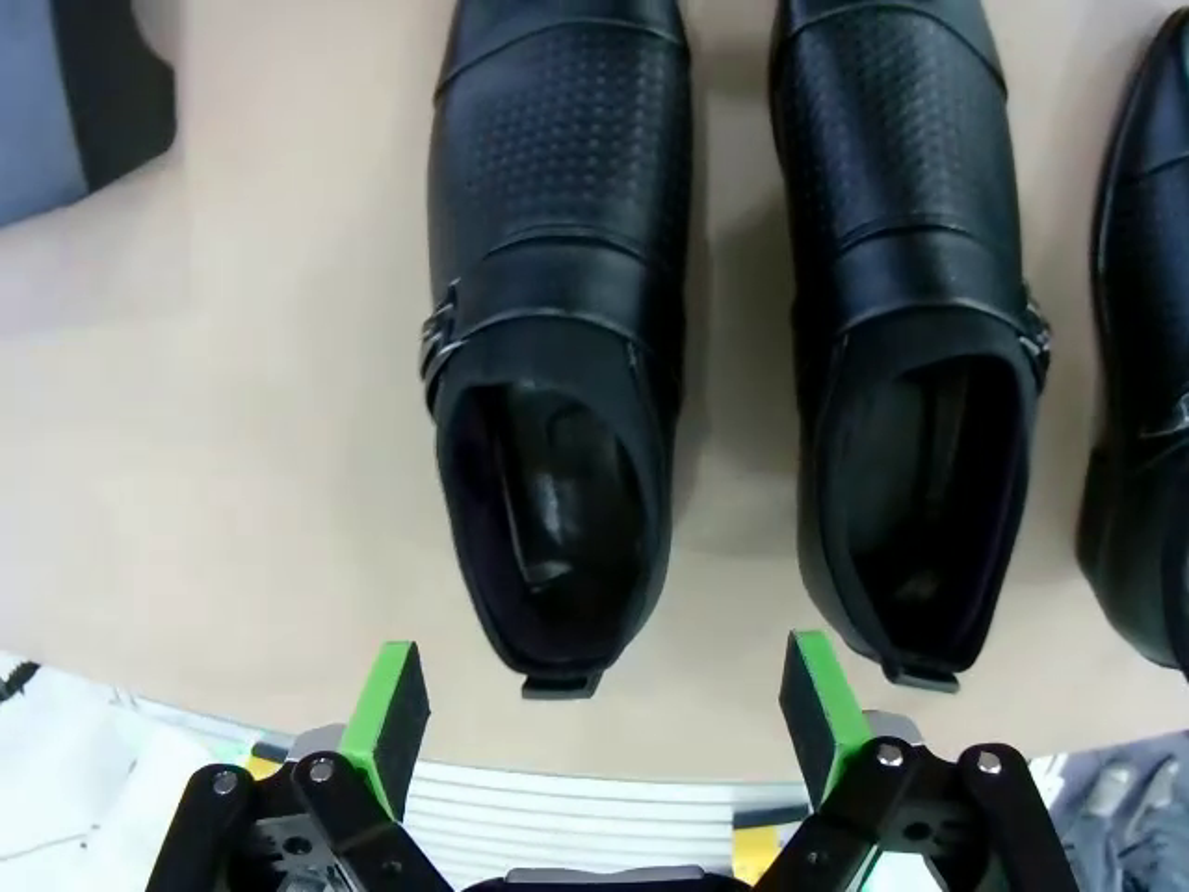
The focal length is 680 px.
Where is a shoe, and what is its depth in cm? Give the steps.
Pixel: (563, 129)
Endpoints: (424, 342), (683, 352)
Span in the image = √((683 - 424)² + (352 - 342)²) = 259 px
True span ≈ 7.3 cm
Depth = focal length · true span / span in the image = 680 · 7.3 / 259 = 19.2 cm
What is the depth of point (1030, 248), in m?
0.217
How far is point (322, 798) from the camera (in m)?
0.086
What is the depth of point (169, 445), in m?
0.305
